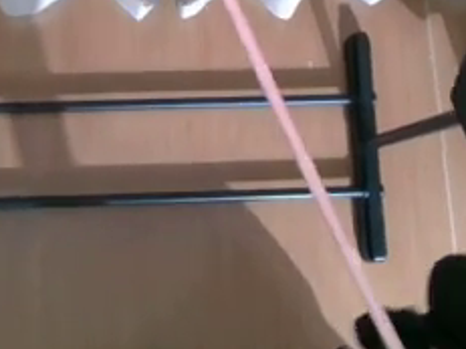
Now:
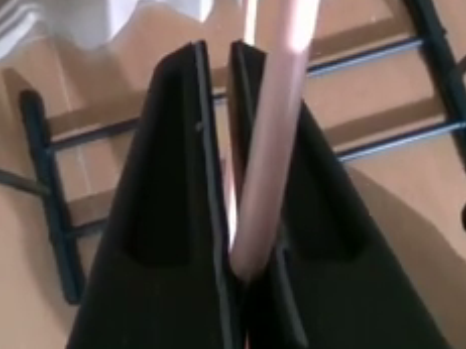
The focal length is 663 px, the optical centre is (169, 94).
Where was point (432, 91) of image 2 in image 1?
[346, 153]
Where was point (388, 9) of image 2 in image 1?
[327, 58]
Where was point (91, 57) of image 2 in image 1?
[13, 24]
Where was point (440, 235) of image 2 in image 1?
[314, 296]
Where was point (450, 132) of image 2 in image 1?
[352, 198]
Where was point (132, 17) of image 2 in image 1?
out of view
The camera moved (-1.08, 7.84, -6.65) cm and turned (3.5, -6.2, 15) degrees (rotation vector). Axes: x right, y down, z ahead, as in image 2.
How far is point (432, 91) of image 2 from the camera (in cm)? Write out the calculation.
Same point in image 1: (346, 153)
Lens distortion: small
With the camera's turn undone = (346, 153) rotated by (-3.5, 6.2, -15) degrees = (441, 137)
Shift in y = 137 - 91 = 46 px
Pixels from centre = 137 - 94 = 43 px
Depth = (focal length · move down - pixels from centre · move ahead) / shift = (663 · 7.84 - 43 · (-6.65)) / 46 = (5197.92 - (-285.95)) / 46 = 5483.87 / 46 = 119.2 cm
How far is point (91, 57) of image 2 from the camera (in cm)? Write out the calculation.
Same point in image 1: (13, 24)
Lens distortion: small
With the camera's turn undone = (13, 24) rotated by (-3.5, 6.2, -15) degrees = (79, 98)
Shift in y = 98 - 57 = 41 px
Pixels from centre = 98 - 94 = 4 px
Depth = (focal length · move down - pixels from centre · move ahead) / shift = (663 · 7.84 - 4 · (-6.65)) / 41 = (5197.92 - (-26.6)) / 41 = 5224.52 / 41 = 127.4 cm
